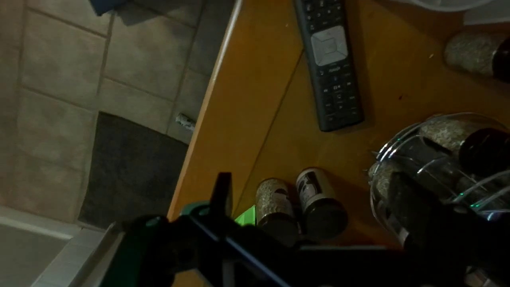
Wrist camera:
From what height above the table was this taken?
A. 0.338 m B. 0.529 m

A. 0.338 m

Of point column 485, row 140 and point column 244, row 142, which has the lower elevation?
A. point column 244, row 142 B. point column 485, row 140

A. point column 244, row 142

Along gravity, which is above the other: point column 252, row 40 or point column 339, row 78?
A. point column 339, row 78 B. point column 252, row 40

A. point column 339, row 78

